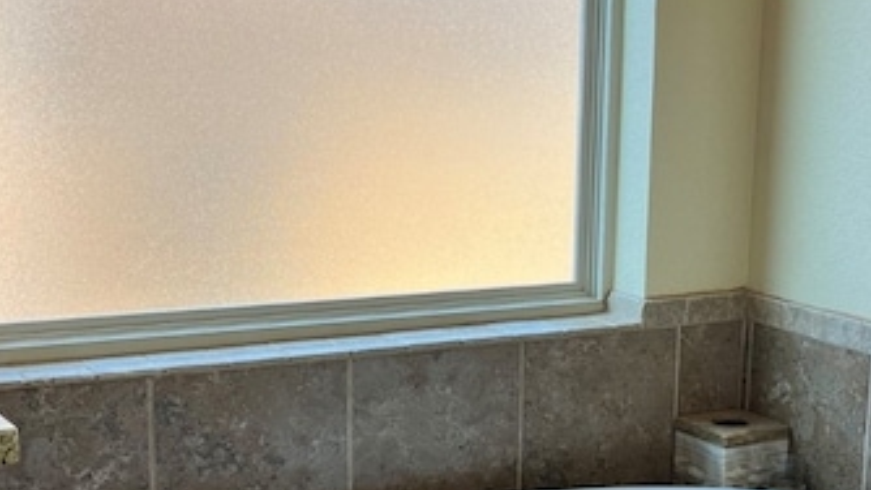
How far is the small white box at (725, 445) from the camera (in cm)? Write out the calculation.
Edge pixels: (672, 446), (792, 453)
True size ≈ 21.7 cm
Size in the image = √((792 − 672)² + (453 − 446)²) = 120 px
Focal length ≈ 1650 px
Distance from the camera = focal length × true size ÷ size in the image = 1650 × 21.7 ÷ 120 = 298.4 cm
